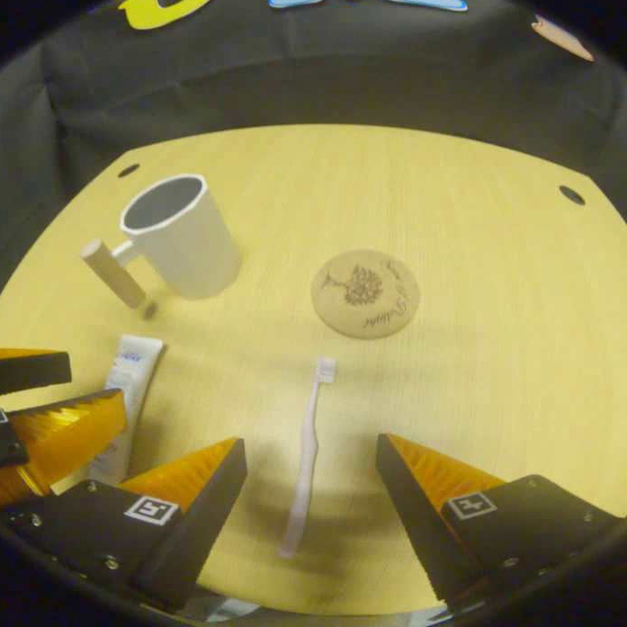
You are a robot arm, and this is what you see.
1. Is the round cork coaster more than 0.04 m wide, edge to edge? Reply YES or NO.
YES
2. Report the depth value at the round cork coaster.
approximately 0.270 m
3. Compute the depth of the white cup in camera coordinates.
approximately 0.188 m
